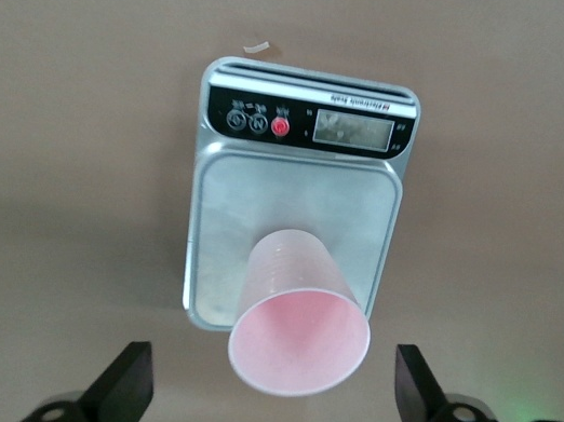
how far should the hand go to the side and up or down to be in front of the grey scale at column 296, row 207
Answer: 7 mm right; 43 mm up
What forward distance along the tool axis separates the fingertips from the grey scale at column 296, row 207?
Answer: 131 mm
